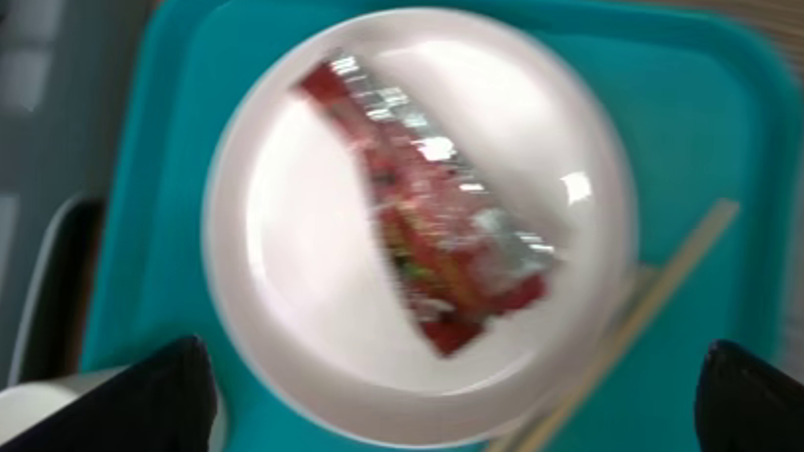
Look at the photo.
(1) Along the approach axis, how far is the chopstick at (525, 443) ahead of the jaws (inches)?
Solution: Roughly 4.9in.
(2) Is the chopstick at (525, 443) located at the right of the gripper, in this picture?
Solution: yep
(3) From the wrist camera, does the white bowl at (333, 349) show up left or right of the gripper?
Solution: Hmm, left.
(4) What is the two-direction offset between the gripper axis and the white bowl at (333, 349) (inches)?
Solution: Move the gripper 2.2in to the left and 5.4in down.
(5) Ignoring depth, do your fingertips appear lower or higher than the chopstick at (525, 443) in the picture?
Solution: In the picture, the fingertips appear higher than the chopstick at (525, 443).
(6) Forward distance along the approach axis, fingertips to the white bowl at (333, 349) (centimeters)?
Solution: That'd be 15.2cm.
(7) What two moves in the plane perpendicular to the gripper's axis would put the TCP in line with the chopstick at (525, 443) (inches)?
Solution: In the tool frame, pointing the fingers straight at the chopstick at (525, 443) calls for a shift of 1.2in to the right and 6.4in down.
